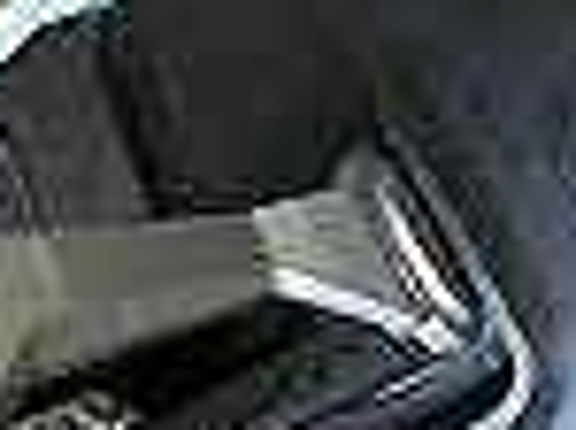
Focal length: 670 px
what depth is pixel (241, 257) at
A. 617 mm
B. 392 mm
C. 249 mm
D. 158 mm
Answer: C
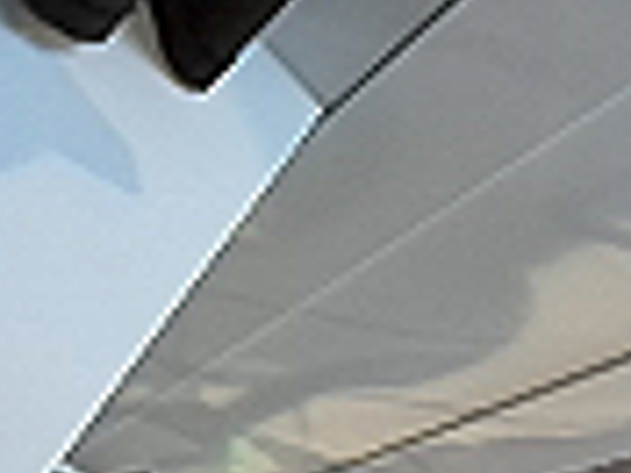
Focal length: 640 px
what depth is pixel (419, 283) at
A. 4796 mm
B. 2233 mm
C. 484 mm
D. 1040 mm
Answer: C
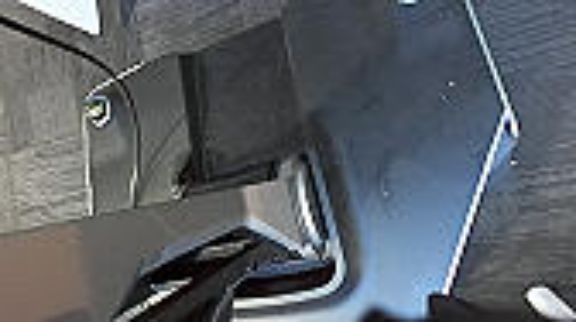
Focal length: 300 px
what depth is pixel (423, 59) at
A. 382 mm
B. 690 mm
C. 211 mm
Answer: A
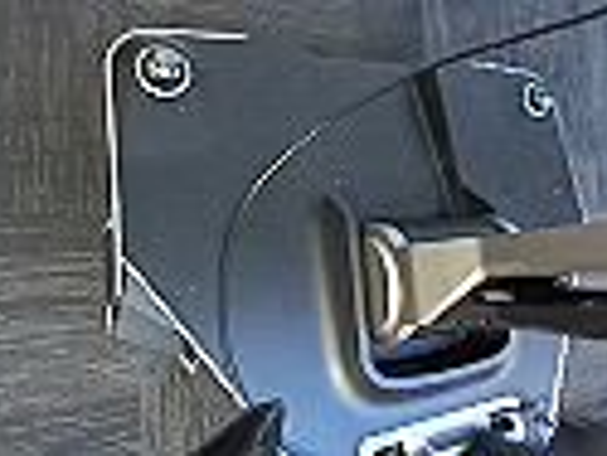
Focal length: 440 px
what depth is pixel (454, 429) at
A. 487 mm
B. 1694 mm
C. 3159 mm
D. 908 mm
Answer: A
